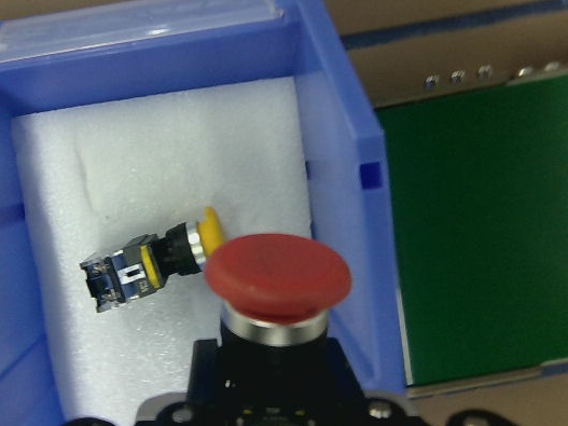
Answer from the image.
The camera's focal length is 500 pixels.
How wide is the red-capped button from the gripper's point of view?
3.9 centimetres

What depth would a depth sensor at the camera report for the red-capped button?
13.1 centimetres

